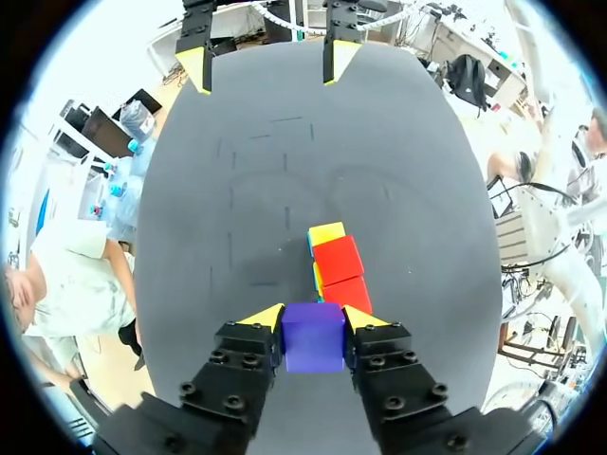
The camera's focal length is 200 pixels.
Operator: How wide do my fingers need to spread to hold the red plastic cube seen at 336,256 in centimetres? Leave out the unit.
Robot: 3.0
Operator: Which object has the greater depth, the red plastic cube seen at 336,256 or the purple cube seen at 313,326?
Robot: red plastic cube
